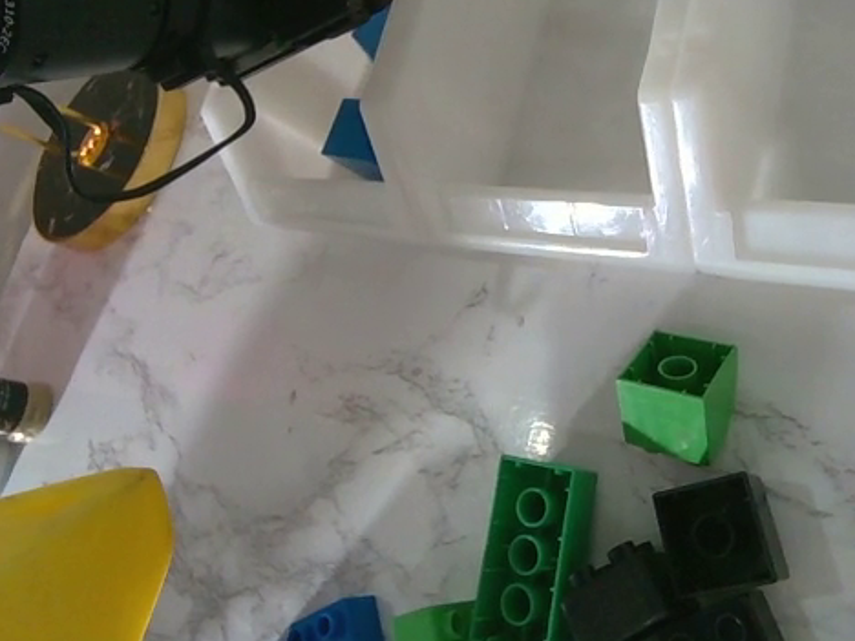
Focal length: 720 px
[INFO] the square green brick at (432, 638) above/below tool axis (wrist cam): 16 cm down
[INFO] fingertip plane to the square green brick at (432, 638): 10 cm
[INFO] the square green brick at (432, 638) lateral side: left
